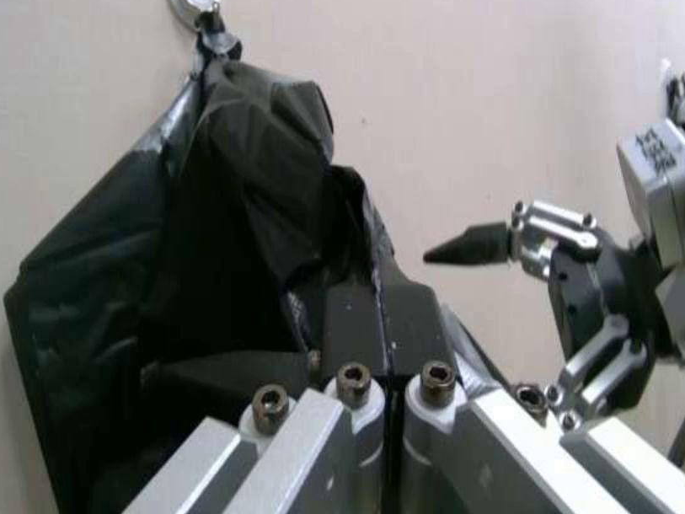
The distance between the camera and the surface at (x=382, y=195) comes out to 16.8 in.
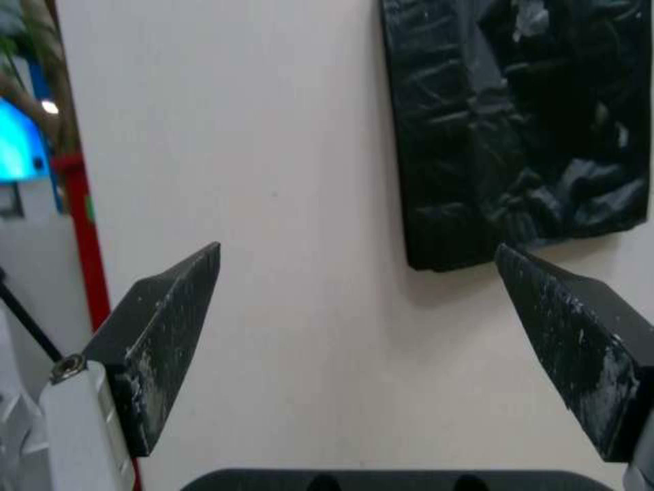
The distance between the camera and the surface at (x=618, y=211) comes out to 15.7 in.
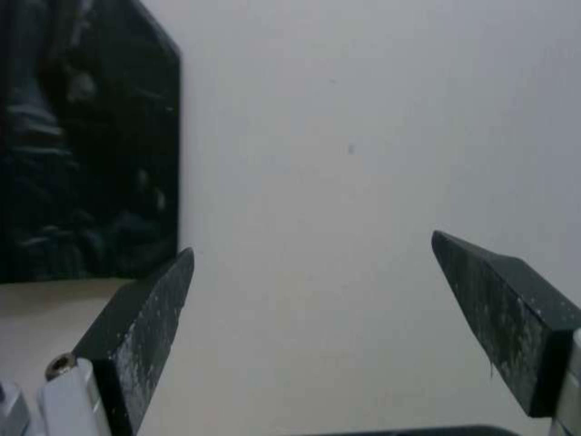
The distance between the camera and the surface at (x=204, y=418) comes out to 20.5 in.
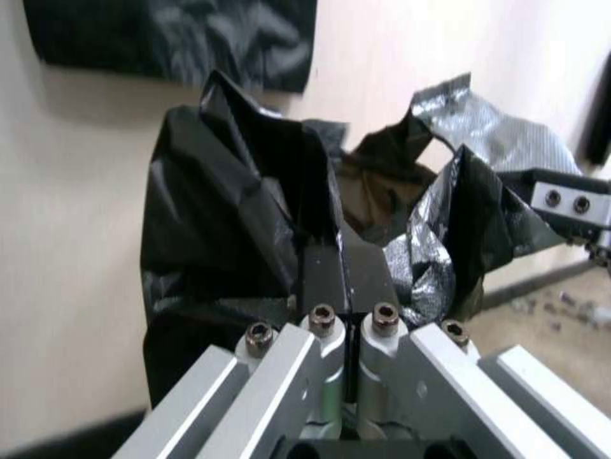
The distance between the camera and the surface at (x=589, y=326) comes out to 41.1 in.
